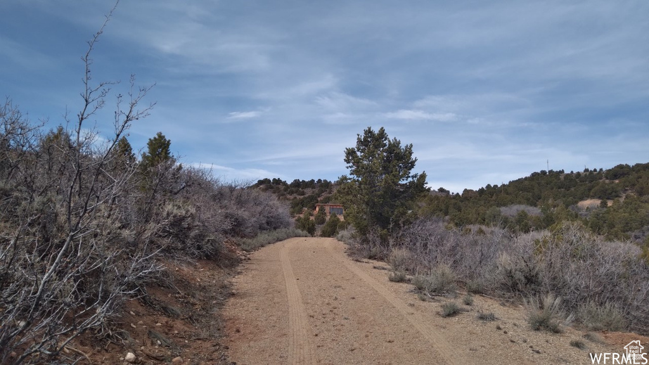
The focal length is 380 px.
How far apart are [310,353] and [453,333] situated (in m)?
2.57

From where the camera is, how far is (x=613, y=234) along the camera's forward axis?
2239 centimetres

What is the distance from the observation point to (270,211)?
3038 cm

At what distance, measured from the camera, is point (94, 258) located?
20.2 feet

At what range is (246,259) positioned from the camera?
15.6 m

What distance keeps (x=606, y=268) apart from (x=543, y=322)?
140 inches

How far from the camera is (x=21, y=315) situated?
4.28 metres

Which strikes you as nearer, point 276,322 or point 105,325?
point 105,325

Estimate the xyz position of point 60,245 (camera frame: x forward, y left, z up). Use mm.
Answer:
(5863, 4028, -962)

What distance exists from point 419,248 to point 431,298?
4441mm

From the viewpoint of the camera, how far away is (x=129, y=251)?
25.4ft

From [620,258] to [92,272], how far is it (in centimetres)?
1137

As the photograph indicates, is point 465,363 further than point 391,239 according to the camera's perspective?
No

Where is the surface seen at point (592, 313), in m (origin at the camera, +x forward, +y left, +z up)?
(7.80, -5.43, -2.66)

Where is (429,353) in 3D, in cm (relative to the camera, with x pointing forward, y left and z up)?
(580, -158, -258)

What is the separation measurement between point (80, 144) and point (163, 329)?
3.85 m

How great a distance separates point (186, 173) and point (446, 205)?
29.5 metres

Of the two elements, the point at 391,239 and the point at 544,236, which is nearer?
the point at 544,236

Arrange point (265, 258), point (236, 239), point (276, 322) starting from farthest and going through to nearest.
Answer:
point (236, 239)
point (265, 258)
point (276, 322)

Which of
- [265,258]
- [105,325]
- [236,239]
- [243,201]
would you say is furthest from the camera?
[243,201]

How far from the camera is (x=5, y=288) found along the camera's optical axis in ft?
12.9

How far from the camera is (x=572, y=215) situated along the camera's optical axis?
27.2 meters

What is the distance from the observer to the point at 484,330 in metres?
6.71
